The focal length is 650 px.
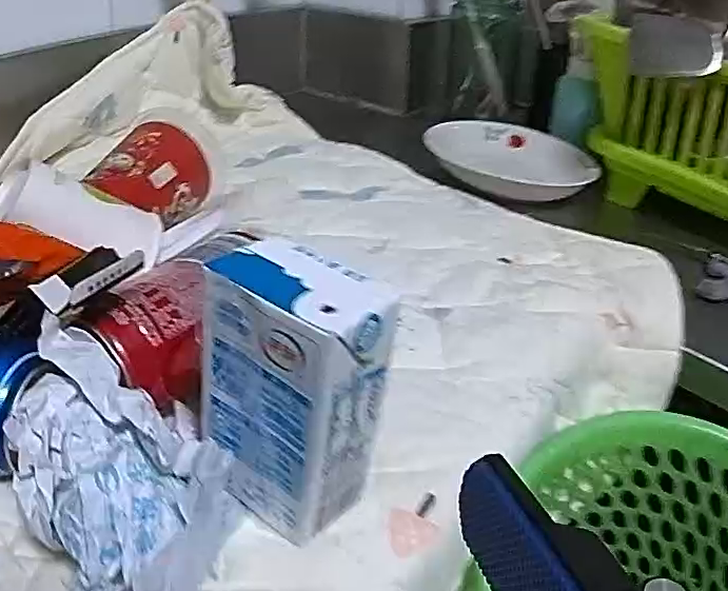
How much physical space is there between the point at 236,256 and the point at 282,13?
0.68 meters

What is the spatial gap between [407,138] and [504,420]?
472mm

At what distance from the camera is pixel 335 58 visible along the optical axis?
83.6 cm

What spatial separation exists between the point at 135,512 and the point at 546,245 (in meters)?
0.40

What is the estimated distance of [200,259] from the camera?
1.032ft

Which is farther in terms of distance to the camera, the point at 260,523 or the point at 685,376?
the point at 685,376

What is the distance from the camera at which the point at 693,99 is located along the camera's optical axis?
21.28 inches

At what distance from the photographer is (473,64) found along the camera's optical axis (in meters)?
0.81

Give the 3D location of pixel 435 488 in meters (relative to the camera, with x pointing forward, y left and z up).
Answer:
(0.293, -0.036, -0.088)

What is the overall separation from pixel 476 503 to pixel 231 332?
5.62 inches

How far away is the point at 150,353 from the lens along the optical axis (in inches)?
10.66

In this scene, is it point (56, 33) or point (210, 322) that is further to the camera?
point (56, 33)

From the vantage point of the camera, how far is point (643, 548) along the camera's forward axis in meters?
0.44

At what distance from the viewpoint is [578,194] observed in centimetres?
64.6

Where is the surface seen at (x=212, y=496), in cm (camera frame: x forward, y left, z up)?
(23.2, 5.5, -7.6)

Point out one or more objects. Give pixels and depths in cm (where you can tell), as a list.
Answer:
- green mesh basket [648, 565]
- green dish rack [686, 182]: 57.0 cm
- carton [293, 387]: 22.1 cm
- crumpled paper [114, 503]: 19.8 cm
- white bowl [509, 160]

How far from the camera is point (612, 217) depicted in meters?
0.61

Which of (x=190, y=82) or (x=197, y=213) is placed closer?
(x=197, y=213)
